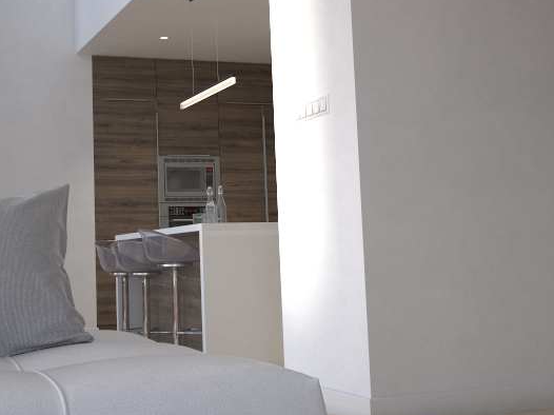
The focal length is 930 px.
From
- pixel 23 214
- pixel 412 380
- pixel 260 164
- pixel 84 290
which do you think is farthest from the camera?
pixel 260 164

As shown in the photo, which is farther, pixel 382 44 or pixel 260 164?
pixel 260 164

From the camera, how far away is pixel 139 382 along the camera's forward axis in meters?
1.70

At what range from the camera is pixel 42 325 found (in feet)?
7.31

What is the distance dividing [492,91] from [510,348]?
3.46 ft

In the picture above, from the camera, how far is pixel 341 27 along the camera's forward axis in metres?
3.79

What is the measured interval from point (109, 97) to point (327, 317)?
4.81m

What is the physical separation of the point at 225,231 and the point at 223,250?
11 cm

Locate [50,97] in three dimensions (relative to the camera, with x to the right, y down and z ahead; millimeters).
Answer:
(-1980, -959, 7983)

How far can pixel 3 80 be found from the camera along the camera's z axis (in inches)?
308

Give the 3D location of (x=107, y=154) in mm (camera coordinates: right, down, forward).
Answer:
(-1496, -470, 8171)

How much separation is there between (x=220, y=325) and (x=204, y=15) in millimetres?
2760

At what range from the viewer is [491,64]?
3.99 metres

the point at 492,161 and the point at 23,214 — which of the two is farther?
the point at 492,161

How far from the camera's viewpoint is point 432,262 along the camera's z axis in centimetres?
380

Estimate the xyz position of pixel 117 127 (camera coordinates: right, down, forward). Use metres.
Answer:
(-1.42, -0.71, 8.22)

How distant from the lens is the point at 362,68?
12.2 feet

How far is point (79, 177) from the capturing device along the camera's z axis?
8.05m

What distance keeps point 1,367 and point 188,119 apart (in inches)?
260

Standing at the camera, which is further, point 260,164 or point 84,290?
point 260,164

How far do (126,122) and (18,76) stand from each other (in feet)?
3.42

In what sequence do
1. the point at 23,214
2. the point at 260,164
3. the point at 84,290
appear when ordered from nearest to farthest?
1. the point at 23,214
2. the point at 84,290
3. the point at 260,164

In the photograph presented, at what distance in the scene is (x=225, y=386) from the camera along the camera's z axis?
174 centimetres
